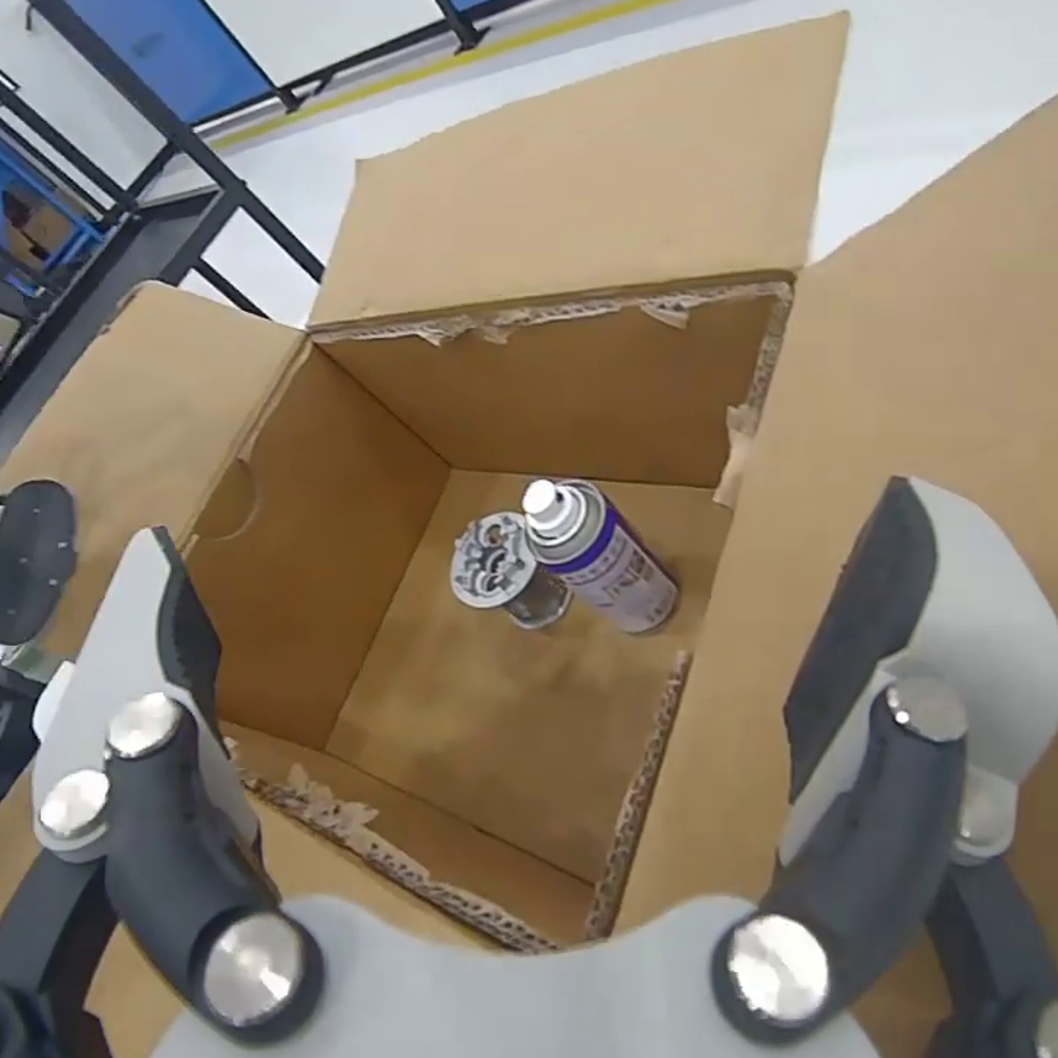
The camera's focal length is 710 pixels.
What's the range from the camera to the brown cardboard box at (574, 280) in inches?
~12 inches
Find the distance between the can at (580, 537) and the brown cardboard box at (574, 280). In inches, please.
~4 inches
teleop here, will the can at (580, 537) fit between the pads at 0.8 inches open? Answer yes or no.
no
